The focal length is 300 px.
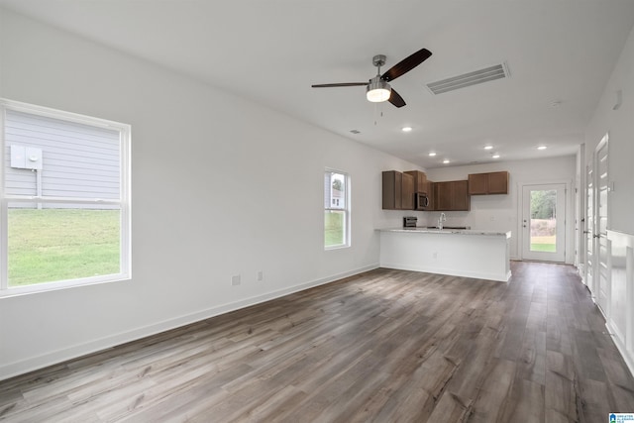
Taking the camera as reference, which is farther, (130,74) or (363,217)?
(363,217)

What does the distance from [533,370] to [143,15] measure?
4.17m

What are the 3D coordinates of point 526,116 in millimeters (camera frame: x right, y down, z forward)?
(3241, -1471, 4629)

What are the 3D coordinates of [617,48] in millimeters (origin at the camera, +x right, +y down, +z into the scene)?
(2744, -1492, 2730)

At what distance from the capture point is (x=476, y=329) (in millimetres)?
3238

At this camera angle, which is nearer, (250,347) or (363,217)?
(250,347)

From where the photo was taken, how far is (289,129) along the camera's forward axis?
15.4ft

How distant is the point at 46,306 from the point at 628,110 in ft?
17.1

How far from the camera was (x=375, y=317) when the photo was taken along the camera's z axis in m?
3.62

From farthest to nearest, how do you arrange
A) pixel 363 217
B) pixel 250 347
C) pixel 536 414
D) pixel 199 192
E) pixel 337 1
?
pixel 363 217 → pixel 199 192 → pixel 250 347 → pixel 337 1 → pixel 536 414

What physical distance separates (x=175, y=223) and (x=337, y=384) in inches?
90.5

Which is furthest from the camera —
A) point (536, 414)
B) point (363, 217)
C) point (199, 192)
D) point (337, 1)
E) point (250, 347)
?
point (363, 217)

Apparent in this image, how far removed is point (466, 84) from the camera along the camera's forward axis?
3520 millimetres

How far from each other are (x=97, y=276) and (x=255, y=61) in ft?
8.44

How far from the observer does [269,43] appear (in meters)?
2.72

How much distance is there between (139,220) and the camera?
9.73ft

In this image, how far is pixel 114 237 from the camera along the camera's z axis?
2895 millimetres

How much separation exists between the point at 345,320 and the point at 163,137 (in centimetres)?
286

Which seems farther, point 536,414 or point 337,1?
point 337,1

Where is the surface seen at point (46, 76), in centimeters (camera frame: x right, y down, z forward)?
(-222, -110, 245)

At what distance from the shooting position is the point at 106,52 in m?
2.78

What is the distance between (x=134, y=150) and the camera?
294cm

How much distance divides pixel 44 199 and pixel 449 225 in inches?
372
